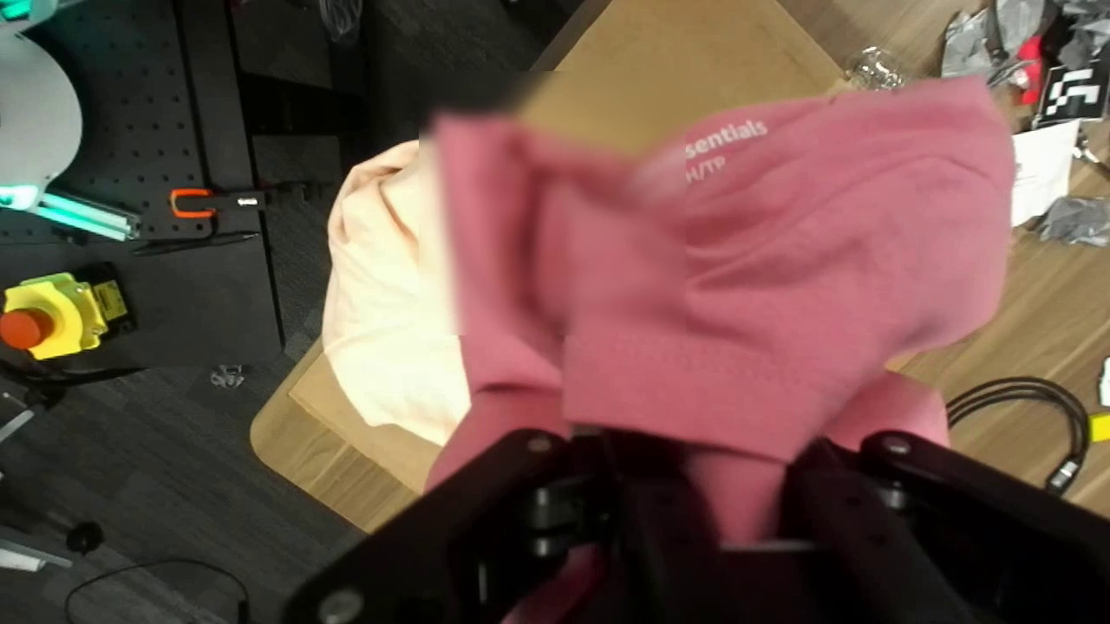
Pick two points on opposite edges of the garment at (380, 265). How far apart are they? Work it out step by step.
True span ≈ 20.5 cm
Edge pixels: (366, 162), (404, 427)
Span in pixels = √((404 - 366)² + (427 - 162)²) = 268 px
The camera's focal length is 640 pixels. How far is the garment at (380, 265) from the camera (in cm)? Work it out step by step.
Distance = focal length × true span / span in pixels = 640 × 20.5 / 268 = 49.0 cm
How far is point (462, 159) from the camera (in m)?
0.164
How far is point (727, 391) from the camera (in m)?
0.122
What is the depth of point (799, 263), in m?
0.127
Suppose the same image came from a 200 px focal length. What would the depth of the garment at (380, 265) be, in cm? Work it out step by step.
Distance = focal length × true span / span in pixels = 200 × 20.5 / 268 = 15.3 cm
